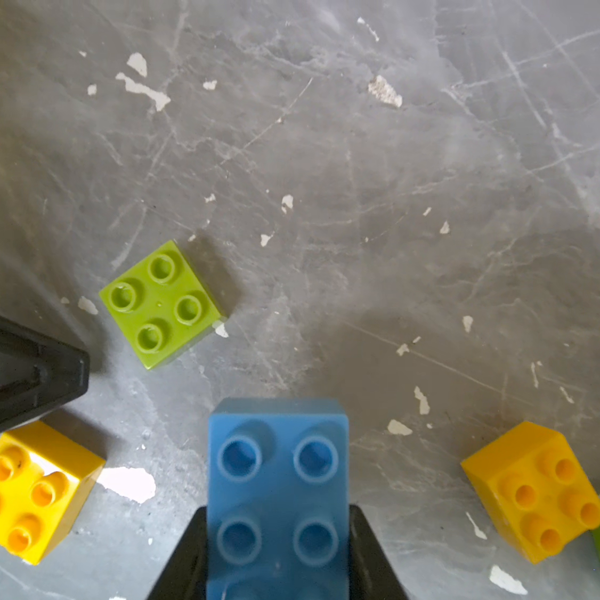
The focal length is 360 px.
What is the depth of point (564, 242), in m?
0.151
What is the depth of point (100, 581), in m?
0.142
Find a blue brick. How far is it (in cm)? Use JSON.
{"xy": [279, 443], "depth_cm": 7.8}
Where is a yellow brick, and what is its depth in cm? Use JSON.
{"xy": [528, 478], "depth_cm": 12.7}
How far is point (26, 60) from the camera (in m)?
0.149
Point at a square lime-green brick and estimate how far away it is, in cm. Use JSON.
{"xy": [162, 307], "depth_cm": 12.6}
